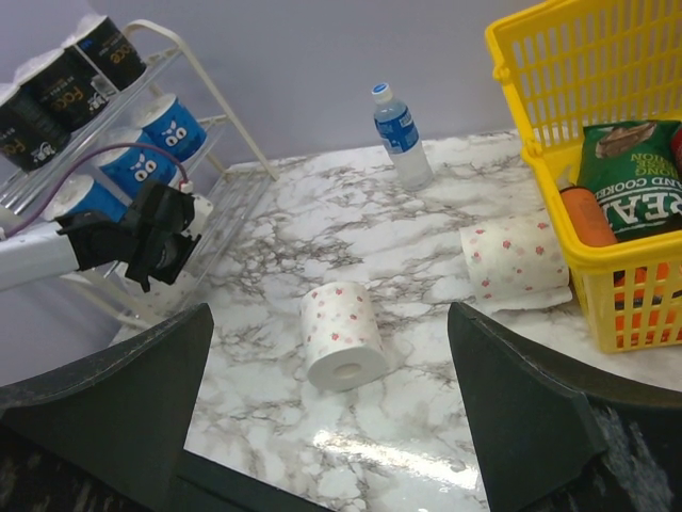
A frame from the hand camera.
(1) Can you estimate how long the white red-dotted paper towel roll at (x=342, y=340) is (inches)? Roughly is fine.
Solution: 6
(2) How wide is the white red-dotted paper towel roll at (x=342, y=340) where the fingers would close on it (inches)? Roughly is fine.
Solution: 4
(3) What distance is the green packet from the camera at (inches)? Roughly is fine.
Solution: 21
